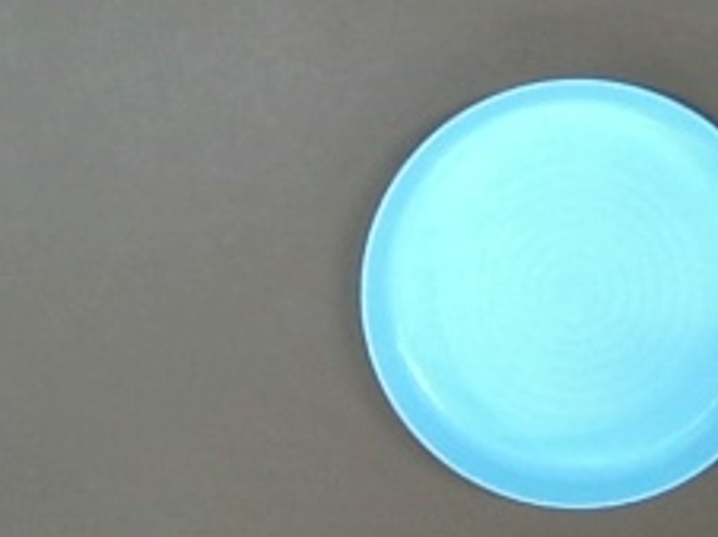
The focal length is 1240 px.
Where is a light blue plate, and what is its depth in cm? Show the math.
Location: (579, 258)
Edges: (579, 81), (579, 506)
Size in the image = 506 - 81 = 425 px
Physical size ≈ 18.5 cm
Distance = focal length × physical size / size in the image = 1240 × 18.5 / 425 = 54.0 cm
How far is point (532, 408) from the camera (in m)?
0.547
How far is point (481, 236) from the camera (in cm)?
54.0
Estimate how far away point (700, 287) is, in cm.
53.5
